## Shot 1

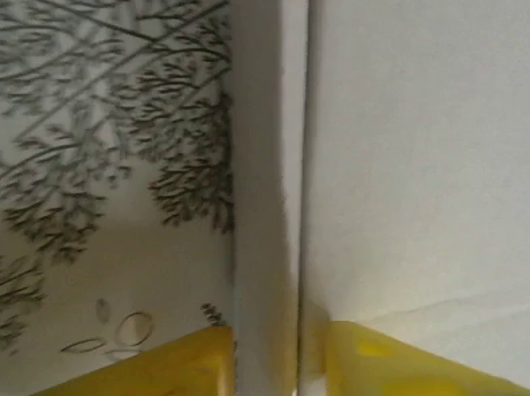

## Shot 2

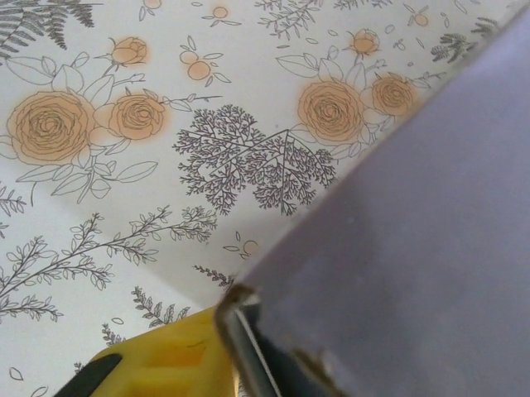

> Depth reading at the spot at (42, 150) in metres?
Approximately 0.157 m.
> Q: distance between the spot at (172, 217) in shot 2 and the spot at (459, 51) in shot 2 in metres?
0.210 m or so.
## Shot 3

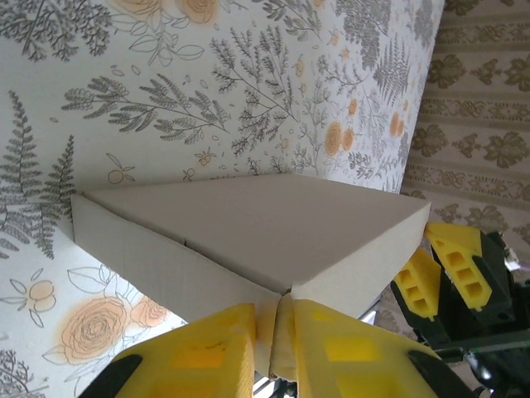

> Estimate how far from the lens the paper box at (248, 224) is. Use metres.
Close to 0.135 m.
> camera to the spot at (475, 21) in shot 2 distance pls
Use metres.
0.220 m.
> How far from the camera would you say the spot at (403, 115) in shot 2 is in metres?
I'd estimate 0.188 m.
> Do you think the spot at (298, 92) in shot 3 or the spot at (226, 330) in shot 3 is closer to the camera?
The spot at (226, 330) in shot 3 is in front.
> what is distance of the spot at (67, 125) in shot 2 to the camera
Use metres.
Maybe 0.161 m.
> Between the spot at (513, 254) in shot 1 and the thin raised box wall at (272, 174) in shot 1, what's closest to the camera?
The thin raised box wall at (272, 174) in shot 1 is closest.
